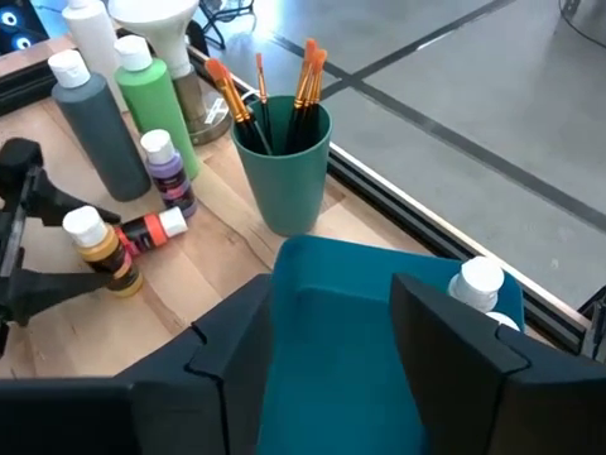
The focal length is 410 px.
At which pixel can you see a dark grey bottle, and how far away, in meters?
(96, 127), 0.395 meters

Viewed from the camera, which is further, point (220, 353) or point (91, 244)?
point (91, 244)

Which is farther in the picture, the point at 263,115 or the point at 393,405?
the point at 263,115

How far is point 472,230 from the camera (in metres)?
1.447

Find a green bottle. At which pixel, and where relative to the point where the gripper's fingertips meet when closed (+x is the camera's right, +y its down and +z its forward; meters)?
[159,108], offset (-0.151, -0.135, 0.292)

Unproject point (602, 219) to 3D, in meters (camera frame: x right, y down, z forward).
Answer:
(1.072, -0.029, 1.456)

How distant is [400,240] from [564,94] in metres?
1.990

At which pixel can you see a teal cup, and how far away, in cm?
(283, 164), 32.7 cm

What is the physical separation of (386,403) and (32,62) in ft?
2.425

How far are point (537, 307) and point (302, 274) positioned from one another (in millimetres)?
202

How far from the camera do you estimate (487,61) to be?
2.123m

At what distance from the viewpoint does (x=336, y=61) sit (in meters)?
2.182

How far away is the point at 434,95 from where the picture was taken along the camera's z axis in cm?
195.5

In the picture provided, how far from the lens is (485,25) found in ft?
7.706

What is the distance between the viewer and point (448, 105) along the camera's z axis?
1902mm

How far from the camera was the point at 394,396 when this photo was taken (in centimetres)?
32.3

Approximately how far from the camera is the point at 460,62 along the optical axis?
83.71 inches

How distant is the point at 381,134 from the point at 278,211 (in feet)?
4.936

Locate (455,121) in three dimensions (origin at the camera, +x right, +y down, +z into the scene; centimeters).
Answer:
(68.0, -47.1, 182.7)

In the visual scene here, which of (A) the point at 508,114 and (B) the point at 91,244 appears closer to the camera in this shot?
(B) the point at 91,244
